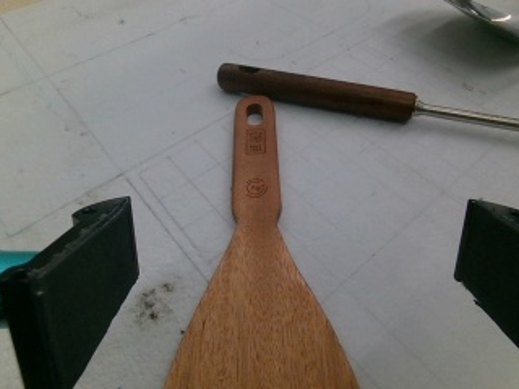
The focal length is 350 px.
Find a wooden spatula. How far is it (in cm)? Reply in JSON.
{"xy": [260, 341], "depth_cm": 13.5}
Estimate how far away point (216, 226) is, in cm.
17.5
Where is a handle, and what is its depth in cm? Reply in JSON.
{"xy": [362, 101], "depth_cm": 21.5}
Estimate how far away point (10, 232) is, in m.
0.175
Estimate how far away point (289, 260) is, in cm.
15.7
